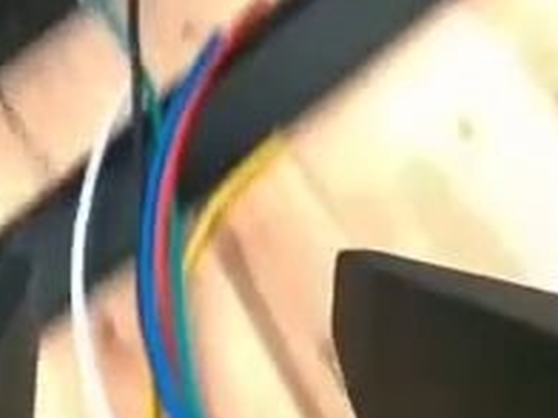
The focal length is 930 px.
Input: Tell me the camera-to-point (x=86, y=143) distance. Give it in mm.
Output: 404 mm
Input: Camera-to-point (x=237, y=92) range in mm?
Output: 388 mm
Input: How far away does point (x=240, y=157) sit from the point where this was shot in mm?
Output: 374 mm
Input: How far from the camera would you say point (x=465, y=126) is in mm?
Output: 353 mm
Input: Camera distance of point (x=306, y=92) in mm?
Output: 379 mm
